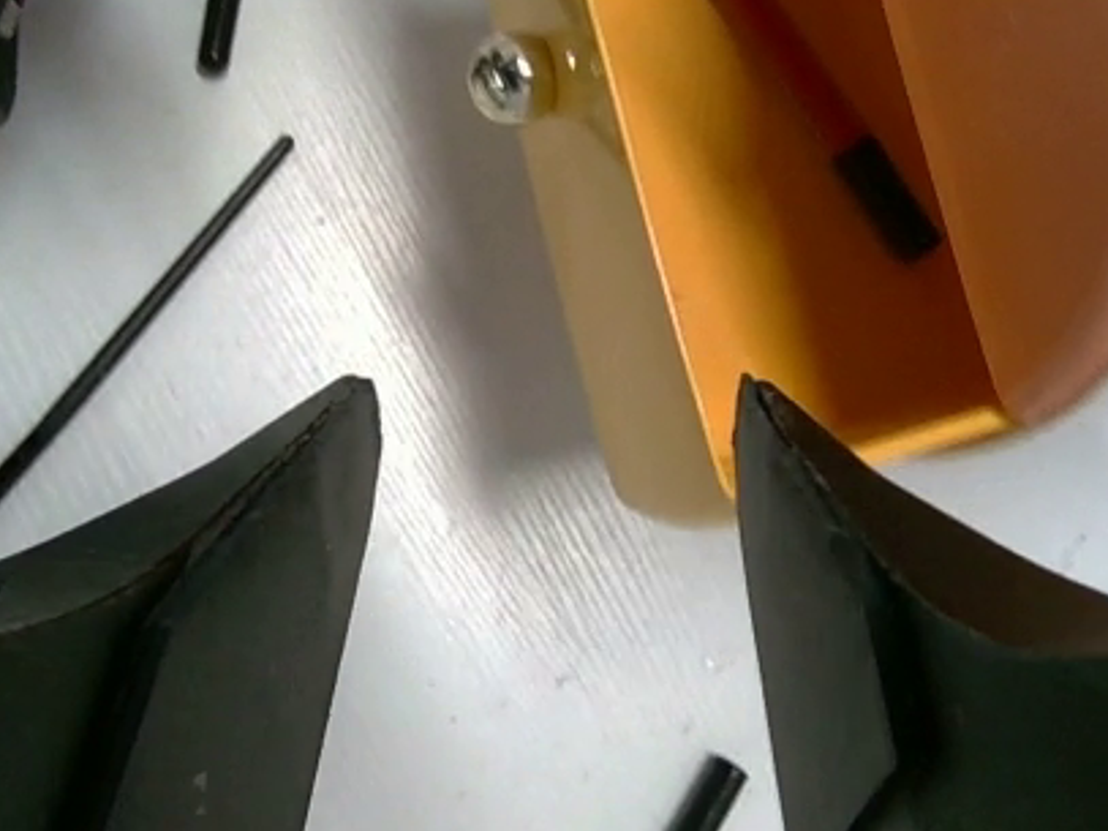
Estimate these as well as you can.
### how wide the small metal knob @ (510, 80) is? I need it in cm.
2.1 centimetres

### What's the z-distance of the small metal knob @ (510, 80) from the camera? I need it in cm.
25.4 centimetres

